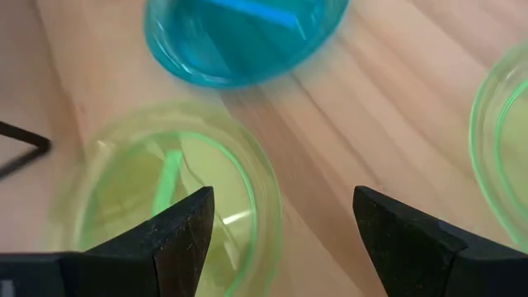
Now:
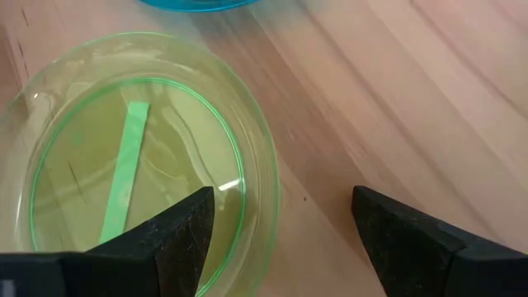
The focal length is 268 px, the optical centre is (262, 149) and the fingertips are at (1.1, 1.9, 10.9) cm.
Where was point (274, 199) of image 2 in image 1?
[277, 226]
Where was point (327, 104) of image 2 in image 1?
[317, 155]
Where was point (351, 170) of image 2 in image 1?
[337, 206]
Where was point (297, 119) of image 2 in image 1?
[295, 166]
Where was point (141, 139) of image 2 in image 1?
[175, 175]
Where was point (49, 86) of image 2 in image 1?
[110, 135]
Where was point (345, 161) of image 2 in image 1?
[332, 200]
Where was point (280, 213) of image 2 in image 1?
[282, 236]
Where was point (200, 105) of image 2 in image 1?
[222, 153]
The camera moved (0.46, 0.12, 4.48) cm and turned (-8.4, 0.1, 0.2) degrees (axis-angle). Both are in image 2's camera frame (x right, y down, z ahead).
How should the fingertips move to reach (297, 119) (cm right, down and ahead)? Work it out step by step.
Same point in image 1: (295, 166)
Lens distortion: small, but the shift is too small to rely on once the turn is undone
Estimated depth: about 11.9 cm
Right of the camera = (x - centre x) * depth / focal length = (297 - 262) * 11.9 / 268 = 1.6 cm
Down from the camera = (y - centre y) * depth / focal length = (119 - 149) * 11.9 / 268 = -1.3 cm
Offset = (right, down, depth) - fingertips = (1.6, -1.3, 11.9) - (1.1, 1.9, 10.9) = (0.5, -3.2, 1.0) cm
Is that point where the fingertips would close? no
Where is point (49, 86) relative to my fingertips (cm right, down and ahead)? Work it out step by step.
Same point in image 1: (110, 135)
Lens distortion: small
Corrected for the turn = (110, 135) rotated by (8.4, -0.1, -0.2) degrees = (106, 96)
Disparity in x = 106 - 49 = 57 px
Pixels from centre = 106 - 262 = -156 px
Depth = (focal length * move right - pixels from centre * move ahead) / disparity = (268 * 0.46 - (-156) * 4.48) / 57 = (123.28 - (-698.88)) / 57 = 822.16 / 57 = 14.4 cm
Right of the camera: about -11.6 cm
Down from the camera: about -3.4 cm
Offset = (right, down, depth) - fingertips = (-11.6, -3.4, 14.4) - (1.1, 1.9, 10.9) = (-12.7, -5.3, 3.5) cm
Is that point where the fingertips would close? no
